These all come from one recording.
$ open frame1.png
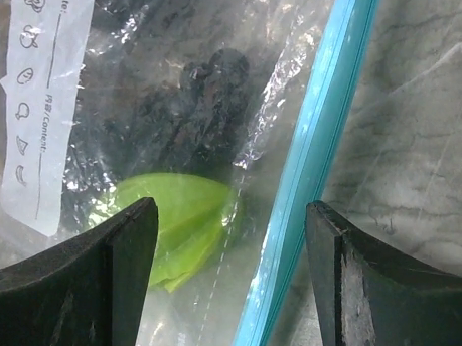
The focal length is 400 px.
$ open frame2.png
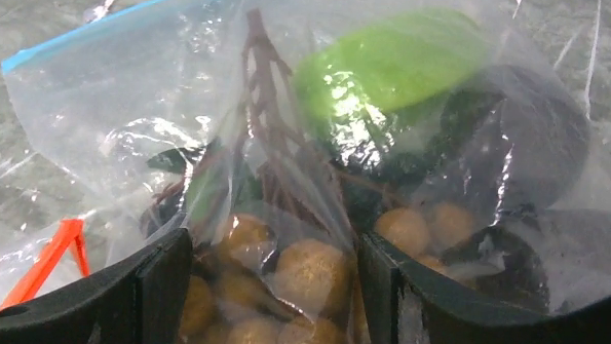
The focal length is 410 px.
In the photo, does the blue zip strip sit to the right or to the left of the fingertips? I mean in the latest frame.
left
